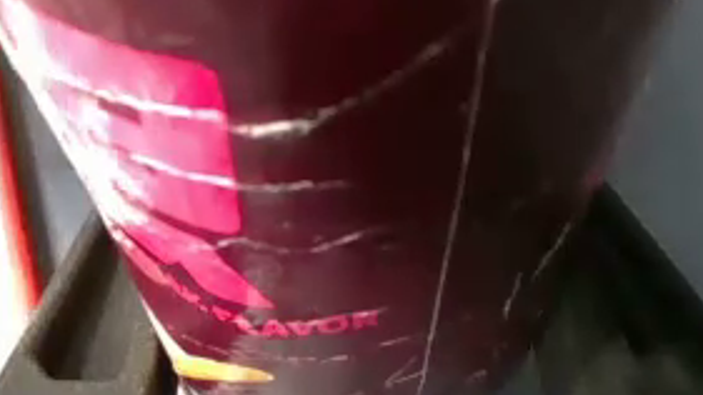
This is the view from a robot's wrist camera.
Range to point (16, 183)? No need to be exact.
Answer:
About 25 centimetres.
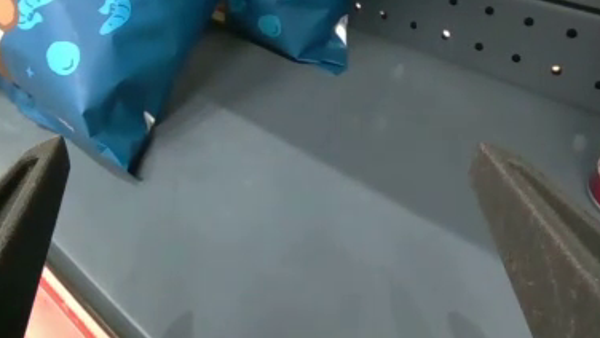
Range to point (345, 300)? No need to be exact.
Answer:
About 20 centimetres.
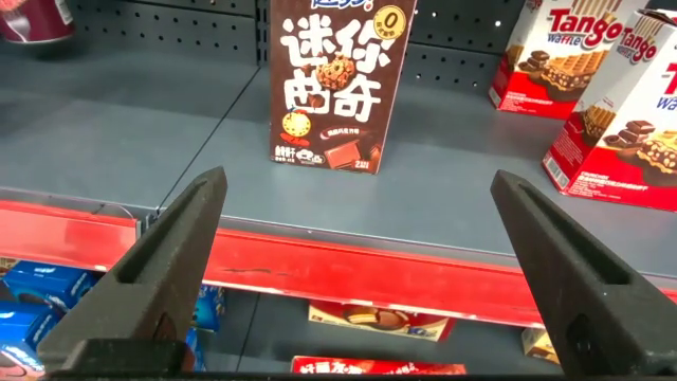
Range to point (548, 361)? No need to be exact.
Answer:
About 52 centimetres.
